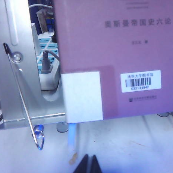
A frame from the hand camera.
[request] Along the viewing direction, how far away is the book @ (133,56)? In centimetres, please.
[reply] The depth is 14.9 cm.
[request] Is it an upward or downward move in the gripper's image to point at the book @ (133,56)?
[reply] Go up to aim at the book @ (133,56).
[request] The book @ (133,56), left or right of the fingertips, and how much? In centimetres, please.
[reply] For the book @ (133,56): 3.2 cm right.
